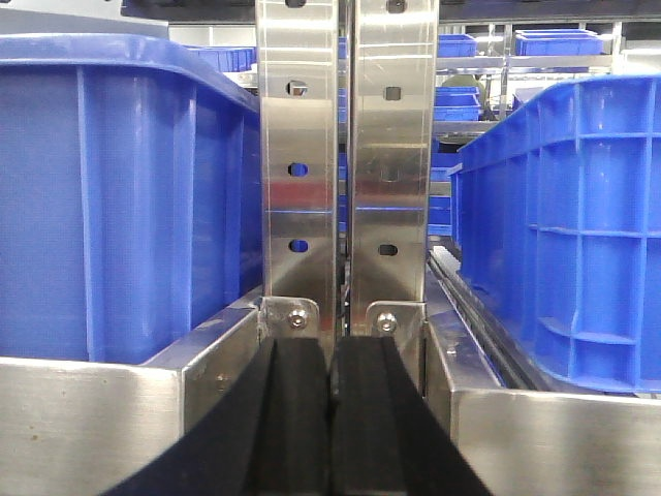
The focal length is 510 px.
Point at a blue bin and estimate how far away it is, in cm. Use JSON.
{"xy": [561, 209], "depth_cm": 29.4}
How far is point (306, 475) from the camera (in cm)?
7.3
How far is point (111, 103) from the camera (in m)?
0.248
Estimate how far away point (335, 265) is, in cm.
32.3
